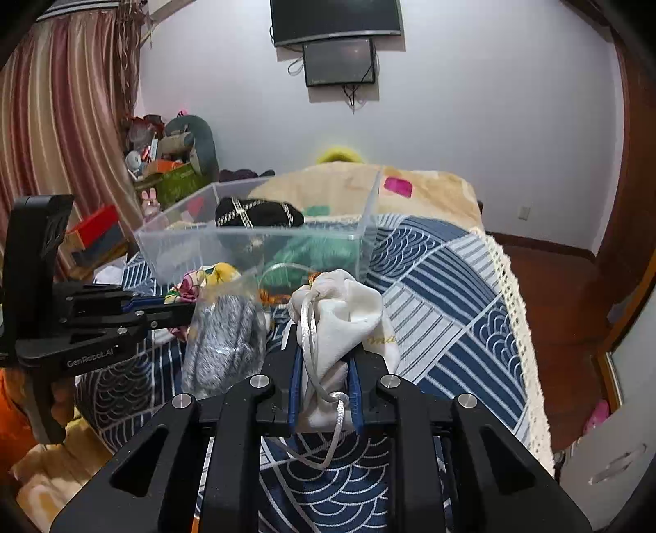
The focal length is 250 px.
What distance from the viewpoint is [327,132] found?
4.487ft

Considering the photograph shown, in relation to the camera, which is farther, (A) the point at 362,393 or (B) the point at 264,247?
(B) the point at 264,247

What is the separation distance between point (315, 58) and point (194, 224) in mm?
1323

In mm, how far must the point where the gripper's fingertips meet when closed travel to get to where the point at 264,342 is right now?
40

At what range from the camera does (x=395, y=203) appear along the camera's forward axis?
2.016 ft

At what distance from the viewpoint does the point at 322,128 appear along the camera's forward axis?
1358 millimetres

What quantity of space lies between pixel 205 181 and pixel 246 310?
5.879 ft

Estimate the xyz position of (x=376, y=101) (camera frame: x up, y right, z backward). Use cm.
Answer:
(96.5, 31.5, -117.7)

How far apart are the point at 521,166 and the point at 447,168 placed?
0.530 meters

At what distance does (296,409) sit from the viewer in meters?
0.070

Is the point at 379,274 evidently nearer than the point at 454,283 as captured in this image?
No

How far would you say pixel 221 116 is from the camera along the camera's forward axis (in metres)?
1.420

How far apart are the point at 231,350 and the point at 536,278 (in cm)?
173.0

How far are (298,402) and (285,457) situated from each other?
0.071m

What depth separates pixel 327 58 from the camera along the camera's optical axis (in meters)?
1.015

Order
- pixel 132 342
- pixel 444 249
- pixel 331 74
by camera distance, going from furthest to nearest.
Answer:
pixel 331 74
pixel 444 249
pixel 132 342

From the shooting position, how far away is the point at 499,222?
1.385 m

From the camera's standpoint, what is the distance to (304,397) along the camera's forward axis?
3.56 inches

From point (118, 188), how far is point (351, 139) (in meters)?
1.621

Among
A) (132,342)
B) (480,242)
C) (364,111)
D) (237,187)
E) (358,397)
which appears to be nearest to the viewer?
(358,397)

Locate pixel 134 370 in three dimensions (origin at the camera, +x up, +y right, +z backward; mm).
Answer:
(-89, -167, -170)

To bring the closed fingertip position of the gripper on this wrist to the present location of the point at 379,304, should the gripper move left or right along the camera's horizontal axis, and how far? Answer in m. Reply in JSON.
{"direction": "right", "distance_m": 0.024}

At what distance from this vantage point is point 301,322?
3.79 inches

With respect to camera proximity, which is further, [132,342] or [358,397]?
[132,342]

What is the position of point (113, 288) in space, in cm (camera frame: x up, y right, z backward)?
(-1.4, -17.4, -16.1)

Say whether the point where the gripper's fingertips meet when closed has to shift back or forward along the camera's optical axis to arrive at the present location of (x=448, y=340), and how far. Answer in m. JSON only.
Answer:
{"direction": "forward", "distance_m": 0.021}

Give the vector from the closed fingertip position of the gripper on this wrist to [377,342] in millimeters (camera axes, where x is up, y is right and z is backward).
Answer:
(5, 24, 20)
